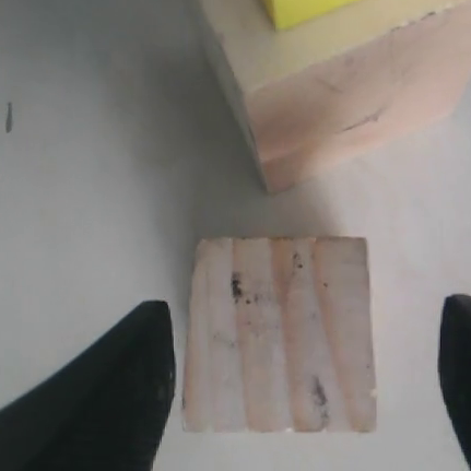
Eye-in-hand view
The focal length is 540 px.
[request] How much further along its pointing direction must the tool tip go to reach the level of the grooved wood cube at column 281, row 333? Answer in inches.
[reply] Roughly 0.8 inches.
